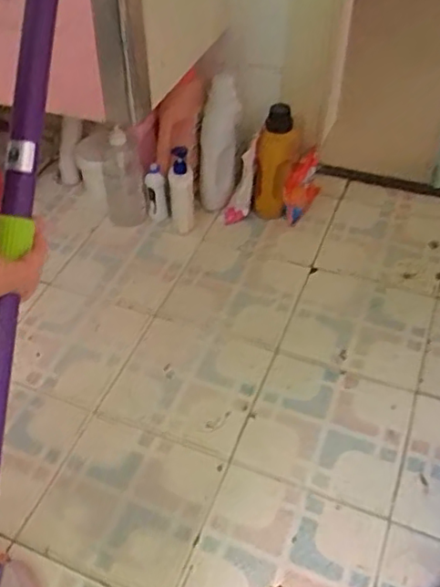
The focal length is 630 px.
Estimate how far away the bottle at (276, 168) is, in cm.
137.1
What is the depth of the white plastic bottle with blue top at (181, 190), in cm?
136.9
